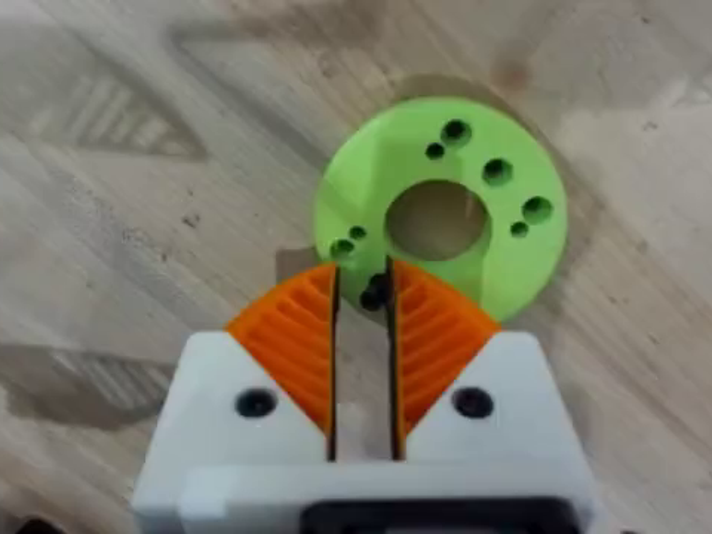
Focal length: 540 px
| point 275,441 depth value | 12.5cm |
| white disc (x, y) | no white disc in view |
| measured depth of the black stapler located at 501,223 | not in this picture |
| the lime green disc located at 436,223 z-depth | 20.9cm |
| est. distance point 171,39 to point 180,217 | 6.8cm |
